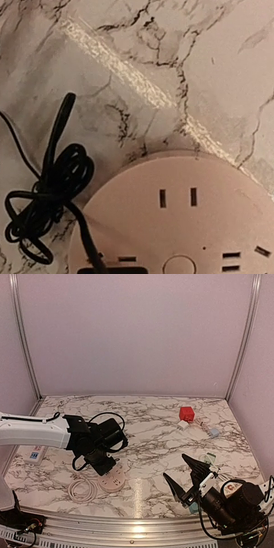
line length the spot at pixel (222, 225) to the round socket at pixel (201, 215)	10 mm
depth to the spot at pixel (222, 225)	122 mm
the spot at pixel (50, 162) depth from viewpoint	145 mm
